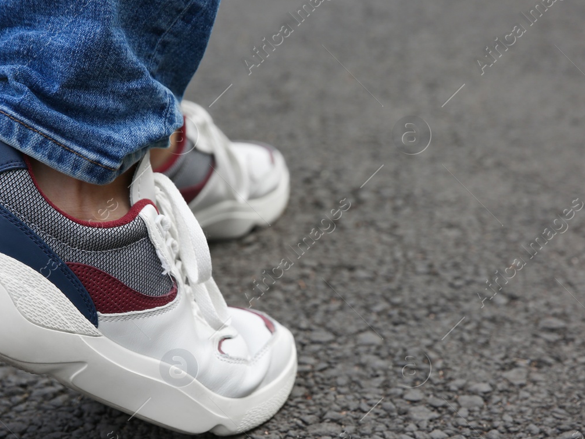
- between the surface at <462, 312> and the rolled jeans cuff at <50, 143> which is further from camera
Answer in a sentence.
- Checking the surface at <462, 312> against the rolled jeans cuff at <50, 143>, the farther from the camera turns out to be the surface at <462, 312>.
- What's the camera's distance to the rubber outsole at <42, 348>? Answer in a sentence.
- The rubber outsole at <42, 348> is at a depth of 59.6 centimeters.
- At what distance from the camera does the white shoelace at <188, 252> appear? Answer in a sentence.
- Along the camera's viewing axis, the white shoelace at <188, 252> is 66.2 centimeters out.
